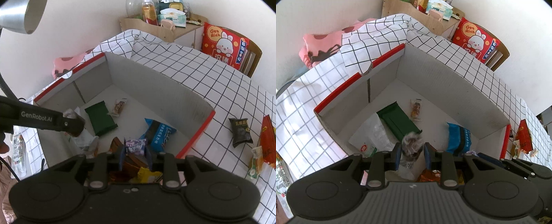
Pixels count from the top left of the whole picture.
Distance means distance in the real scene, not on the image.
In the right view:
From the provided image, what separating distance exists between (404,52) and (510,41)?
1040 millimetres

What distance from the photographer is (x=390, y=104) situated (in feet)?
0.873

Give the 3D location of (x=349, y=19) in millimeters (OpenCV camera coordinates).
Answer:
(-266, -401, 382)

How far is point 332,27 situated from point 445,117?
1.711ft

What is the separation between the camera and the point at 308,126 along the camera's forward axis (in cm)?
20.1

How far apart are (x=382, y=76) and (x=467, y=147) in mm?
220

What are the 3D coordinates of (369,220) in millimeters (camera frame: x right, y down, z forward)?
(-16, 40, 35)

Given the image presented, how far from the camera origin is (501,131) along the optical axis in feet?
0.737

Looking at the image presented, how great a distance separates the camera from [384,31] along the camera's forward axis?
36.7cm

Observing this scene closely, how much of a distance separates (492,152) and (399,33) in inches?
17.15

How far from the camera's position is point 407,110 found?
28.4 centimetres

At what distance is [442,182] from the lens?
0.060 meters

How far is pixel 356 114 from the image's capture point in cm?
24.8

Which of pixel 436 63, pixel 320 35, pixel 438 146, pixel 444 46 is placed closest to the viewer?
pixel 436 63

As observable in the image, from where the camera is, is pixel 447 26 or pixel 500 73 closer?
pixel 447 26

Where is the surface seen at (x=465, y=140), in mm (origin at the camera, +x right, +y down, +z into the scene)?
(106, 51, 243)

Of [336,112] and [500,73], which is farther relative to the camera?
[500,73]

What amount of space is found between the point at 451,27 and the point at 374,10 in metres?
0.444

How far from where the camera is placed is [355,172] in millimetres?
70

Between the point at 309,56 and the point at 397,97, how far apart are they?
301mm

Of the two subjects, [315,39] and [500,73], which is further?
[500,73]

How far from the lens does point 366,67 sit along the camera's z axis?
1.014ft

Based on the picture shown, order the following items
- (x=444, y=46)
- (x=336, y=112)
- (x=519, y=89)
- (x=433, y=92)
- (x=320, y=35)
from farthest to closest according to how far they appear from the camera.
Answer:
(x=519, y=89) > (x=444, y=46) > (x=320, y=35) > (x=433, y=92) > (x=336, y=112)
